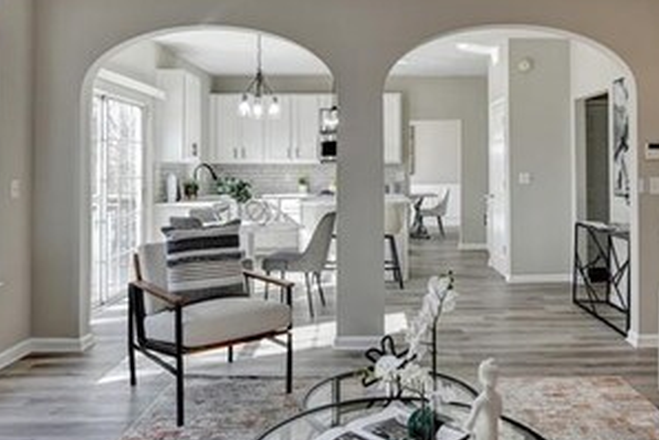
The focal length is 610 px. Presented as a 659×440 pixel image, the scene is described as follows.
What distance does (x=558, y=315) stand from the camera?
17.0ft

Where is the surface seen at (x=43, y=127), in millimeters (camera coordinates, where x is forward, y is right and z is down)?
(4557, -1979, -677)

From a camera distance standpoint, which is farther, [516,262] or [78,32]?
[516,262]

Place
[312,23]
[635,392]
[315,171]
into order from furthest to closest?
[315,171]
[312,23]
[635,392]

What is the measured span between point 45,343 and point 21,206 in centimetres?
98

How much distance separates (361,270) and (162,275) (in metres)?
1.33

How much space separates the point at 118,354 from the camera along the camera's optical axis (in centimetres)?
454

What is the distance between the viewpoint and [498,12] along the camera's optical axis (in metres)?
4.15

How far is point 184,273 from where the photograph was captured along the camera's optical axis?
12.5ft

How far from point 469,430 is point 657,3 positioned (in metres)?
3.67

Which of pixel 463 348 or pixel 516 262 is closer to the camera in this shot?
pixel 463 348

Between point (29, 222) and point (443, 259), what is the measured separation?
517cm

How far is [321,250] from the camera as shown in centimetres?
547

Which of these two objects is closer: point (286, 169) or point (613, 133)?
point (613, 133)

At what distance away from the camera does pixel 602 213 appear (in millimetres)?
6427

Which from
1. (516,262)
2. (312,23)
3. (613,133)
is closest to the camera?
(312,23)

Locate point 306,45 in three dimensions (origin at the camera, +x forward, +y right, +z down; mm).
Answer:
(4322, -145, -1254)

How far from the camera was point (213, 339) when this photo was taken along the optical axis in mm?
3515

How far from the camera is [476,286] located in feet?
21.2

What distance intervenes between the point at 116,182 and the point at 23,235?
81.0 inches

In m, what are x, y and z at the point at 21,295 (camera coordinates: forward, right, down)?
(4.56, -2.07, 0.49)

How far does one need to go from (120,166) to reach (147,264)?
117 inches

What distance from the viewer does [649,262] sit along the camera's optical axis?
165 inches
